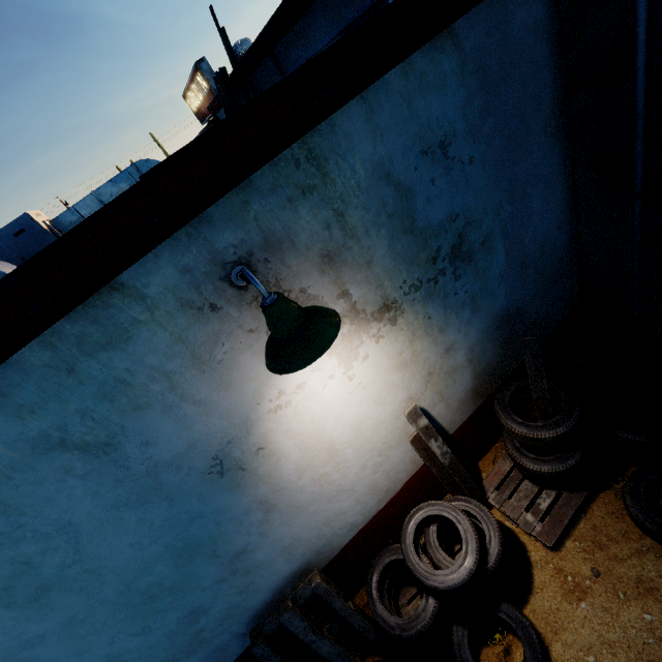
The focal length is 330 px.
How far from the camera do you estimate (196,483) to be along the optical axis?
228cm

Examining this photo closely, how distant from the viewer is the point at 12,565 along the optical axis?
1.89 meters

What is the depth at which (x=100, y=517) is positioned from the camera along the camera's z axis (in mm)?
2045

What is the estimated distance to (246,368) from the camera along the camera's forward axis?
2178 millimetres

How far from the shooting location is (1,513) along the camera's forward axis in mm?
1779

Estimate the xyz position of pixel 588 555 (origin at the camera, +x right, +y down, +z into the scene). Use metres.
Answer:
(2.35, 2.05, 3.02)

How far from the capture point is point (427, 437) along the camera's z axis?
123 inches

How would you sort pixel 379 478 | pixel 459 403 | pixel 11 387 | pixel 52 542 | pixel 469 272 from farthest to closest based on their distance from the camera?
pixel 459 403
pixel 379 478
pixel 469 272
pixel 52 542
pixel 11 387

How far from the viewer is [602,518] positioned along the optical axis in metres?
3.15

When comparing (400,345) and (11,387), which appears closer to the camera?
(11,387)

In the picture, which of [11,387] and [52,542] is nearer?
[11,387]

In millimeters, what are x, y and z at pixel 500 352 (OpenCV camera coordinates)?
(1787, 224, 3498)

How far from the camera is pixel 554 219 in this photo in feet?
10.5

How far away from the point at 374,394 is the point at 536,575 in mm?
2345

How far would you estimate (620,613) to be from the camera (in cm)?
268

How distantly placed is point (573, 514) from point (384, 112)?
13.0 ft

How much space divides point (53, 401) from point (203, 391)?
0.74 meters

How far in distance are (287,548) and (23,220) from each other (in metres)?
7.52

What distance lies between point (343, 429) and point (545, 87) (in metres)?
3.16

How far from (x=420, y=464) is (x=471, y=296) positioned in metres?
1.83

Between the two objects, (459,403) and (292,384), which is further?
(459,403)

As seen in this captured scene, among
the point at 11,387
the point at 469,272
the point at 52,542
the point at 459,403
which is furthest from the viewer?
the point at 459,403

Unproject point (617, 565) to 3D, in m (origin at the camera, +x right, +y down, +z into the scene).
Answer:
(2.50, 2.05, 2.89)
